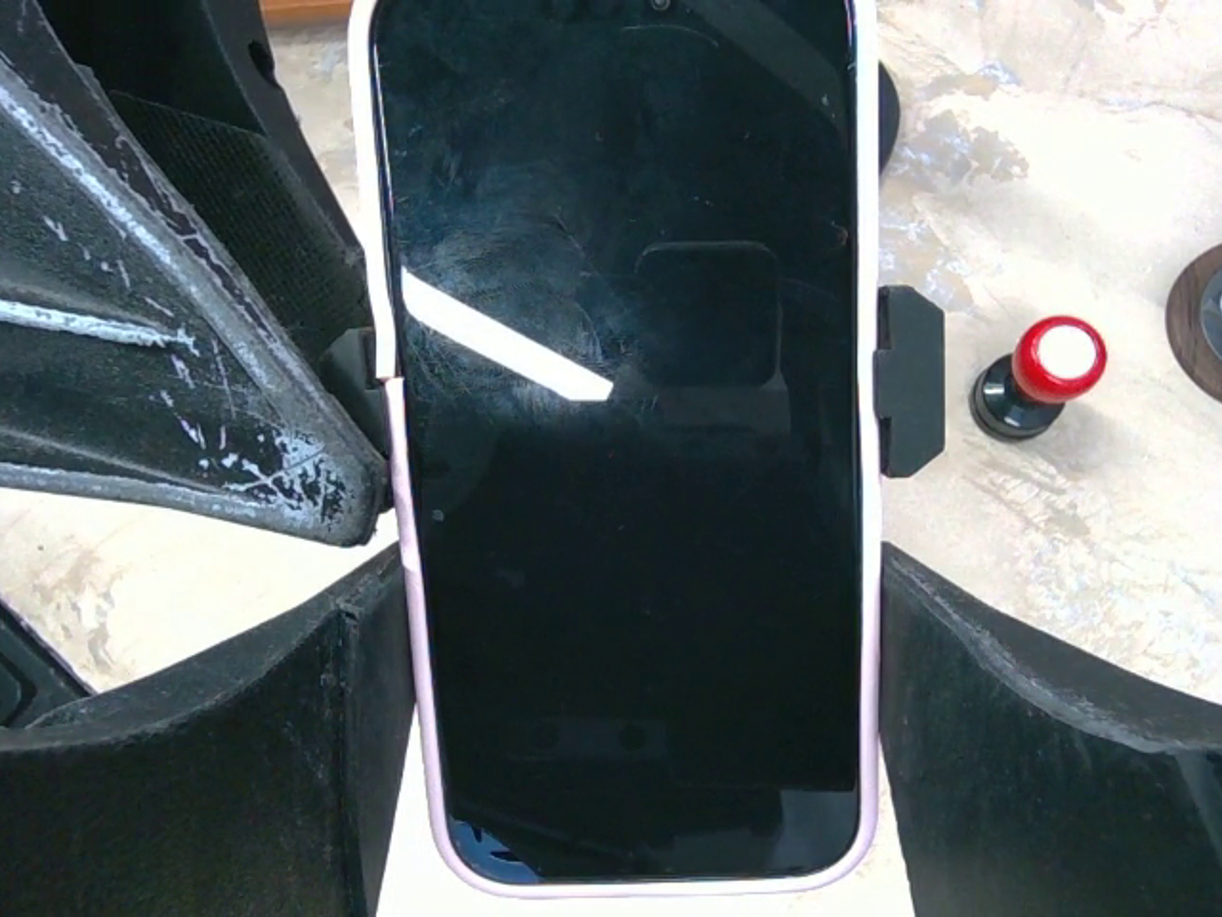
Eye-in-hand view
Which way, left or right in the camera's view, would the side clamp move if kicked on the side turned toward the phone?
Answer:
Right.
If a strip of tape covers one side edge of the picture far enough to hide the side clamp but not the phone, which edge is it on: left or right?
Answer:
Right.
